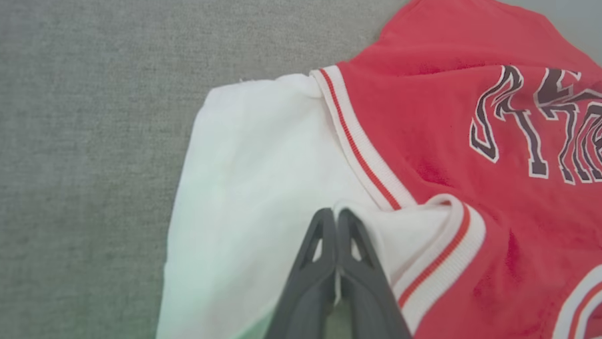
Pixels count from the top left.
From the camera's point of view, which is nearer: the spot at (181, 152) or the spot at (600, 218)? Tell me briefly.

The spot at (181, 152), it seems.

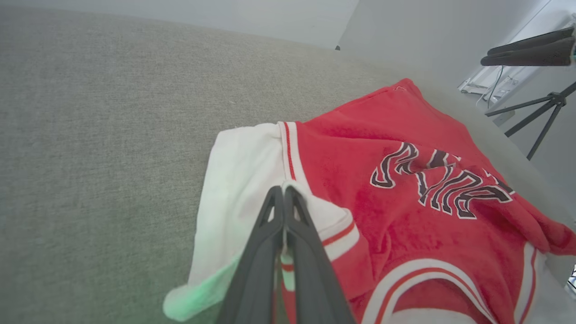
From the camera's point of view, which is nearer: the spot at (361, 92) or the spot at (323, 180)? Tell me briefly.

The spot at (323, 180), it seems.

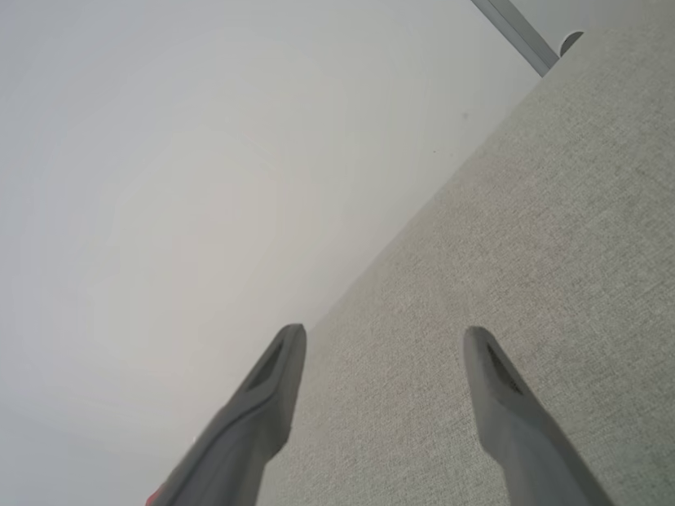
From the camera's point of view, which is nearer: the spot at (404, 438) or the spot at (101, 283)? Tell me briefly.

The spot at (404, 438), it seems.

